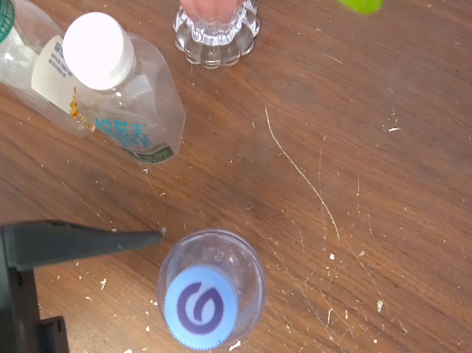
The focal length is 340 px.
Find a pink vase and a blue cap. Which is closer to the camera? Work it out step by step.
Pink vase: pixel (217, 23), depth ≈ 32.8 cm
Blue cap: pixel (203, 299), depth ≈ 14.9 cm
Comparison: 14.9 < 32.8
Answer: blue cap
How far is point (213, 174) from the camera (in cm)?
36.1
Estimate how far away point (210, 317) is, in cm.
14.6
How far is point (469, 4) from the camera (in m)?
0.373
